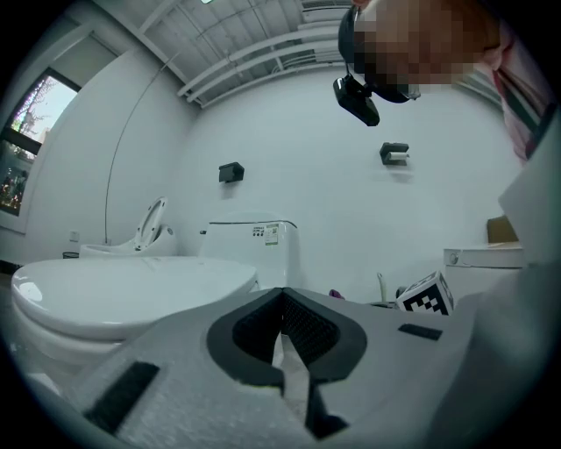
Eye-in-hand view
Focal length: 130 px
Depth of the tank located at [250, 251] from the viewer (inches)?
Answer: 17.6 inches
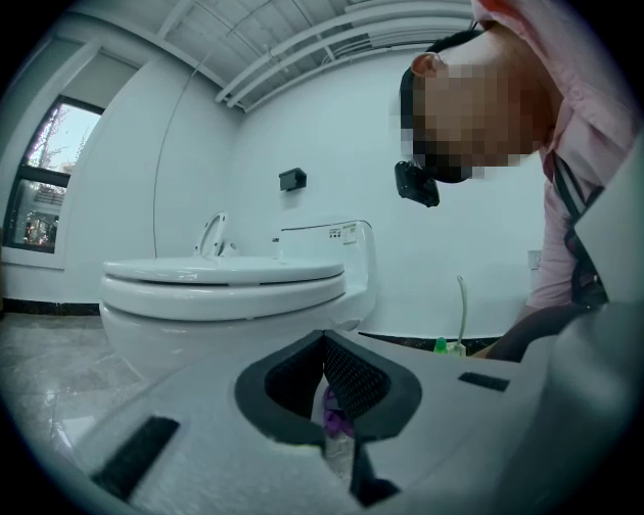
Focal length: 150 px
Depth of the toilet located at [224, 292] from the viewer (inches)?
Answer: 4.6 inches
